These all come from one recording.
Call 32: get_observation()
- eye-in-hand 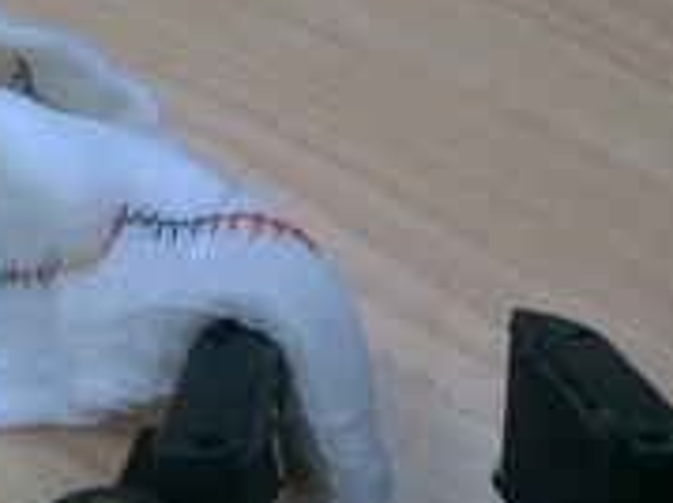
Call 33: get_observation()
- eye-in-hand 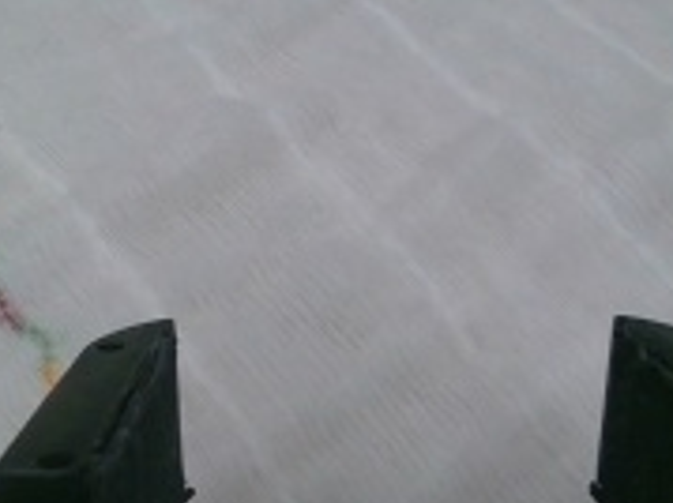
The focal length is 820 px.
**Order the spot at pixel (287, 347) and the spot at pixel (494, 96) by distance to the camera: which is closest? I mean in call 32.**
spot at pixel (287, 347)

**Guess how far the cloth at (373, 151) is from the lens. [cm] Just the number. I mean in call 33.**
19.4

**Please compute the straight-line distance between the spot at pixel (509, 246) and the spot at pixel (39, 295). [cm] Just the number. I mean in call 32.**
9.9

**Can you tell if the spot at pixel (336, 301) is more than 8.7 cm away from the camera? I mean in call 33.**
Yes

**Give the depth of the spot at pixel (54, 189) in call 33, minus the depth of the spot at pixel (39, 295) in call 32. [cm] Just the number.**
3.8

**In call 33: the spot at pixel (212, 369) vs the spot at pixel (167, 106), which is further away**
spot at pixel (167, 106)

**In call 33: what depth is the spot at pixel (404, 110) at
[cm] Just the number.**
20.3

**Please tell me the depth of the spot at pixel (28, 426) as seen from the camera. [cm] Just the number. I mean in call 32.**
13.5

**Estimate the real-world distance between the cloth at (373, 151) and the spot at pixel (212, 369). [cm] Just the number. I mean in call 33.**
6.8

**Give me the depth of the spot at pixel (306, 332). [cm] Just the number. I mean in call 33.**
16.3

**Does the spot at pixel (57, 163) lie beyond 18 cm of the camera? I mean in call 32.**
No

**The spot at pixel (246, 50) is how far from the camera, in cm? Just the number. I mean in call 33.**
20.7

